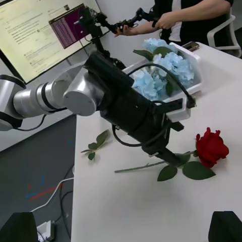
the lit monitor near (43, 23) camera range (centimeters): 179.6
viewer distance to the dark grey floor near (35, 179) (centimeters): 203.7
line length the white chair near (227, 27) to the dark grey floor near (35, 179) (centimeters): 211.6
